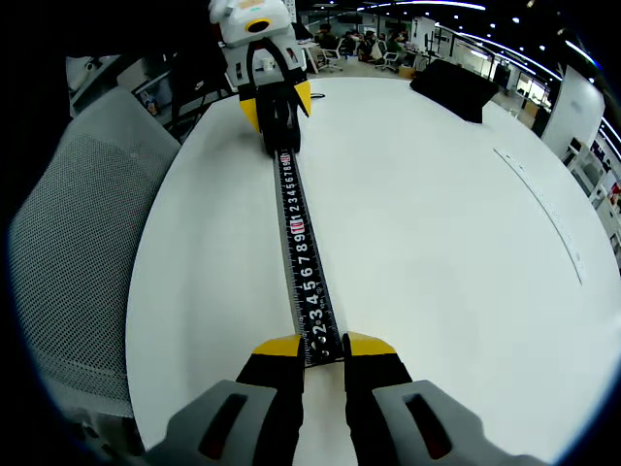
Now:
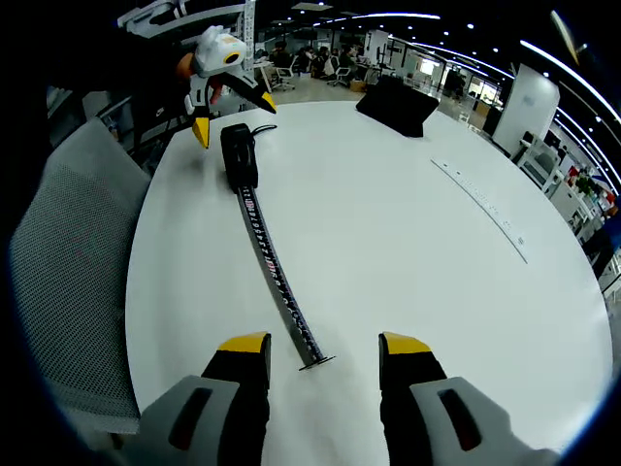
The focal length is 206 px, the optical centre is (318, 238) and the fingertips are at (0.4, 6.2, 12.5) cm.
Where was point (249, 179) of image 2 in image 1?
[291, 142]
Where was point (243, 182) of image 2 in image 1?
[282, 144]
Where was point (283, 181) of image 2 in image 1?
[328, 155]
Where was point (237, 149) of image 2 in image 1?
[275, 104]
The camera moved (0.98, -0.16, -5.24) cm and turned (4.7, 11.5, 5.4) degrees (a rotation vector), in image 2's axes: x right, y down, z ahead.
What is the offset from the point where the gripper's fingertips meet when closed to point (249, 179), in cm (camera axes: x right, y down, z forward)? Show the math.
Match in image 1: (291, 142)
Lens distortion: too large to triangulate
Depth by eye ≈ 26.5 cm
Right of the camera ≈ -9.4 cm
Down from the camera ≈ -8.2 cm
From the fingertips = (right, down, depth) − fingertips = (-9.4, -8.2, 26.5) − (0.4, 6.2, 12.5) = (-9.8, -14.4, 14.0) cm
Would the fingertips close on that exact spot? no
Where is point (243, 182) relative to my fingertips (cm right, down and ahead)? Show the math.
Match in image 1: (282, 144)
Lens distortion: too large to triangulate
Depth by eye ≈ 26.3 cm
Right of the camera ≈ -10.3 cm
Down from the camera ≈ -7.8 cm
From the fingertips = (right, down, depth) − fingertips = (-10.3, -7.8, 26.3) − (0.4, 6.2, 12.5) = (-10.7, -14.0, 13.8) cm
Would the fingertips close on that exact spot? no
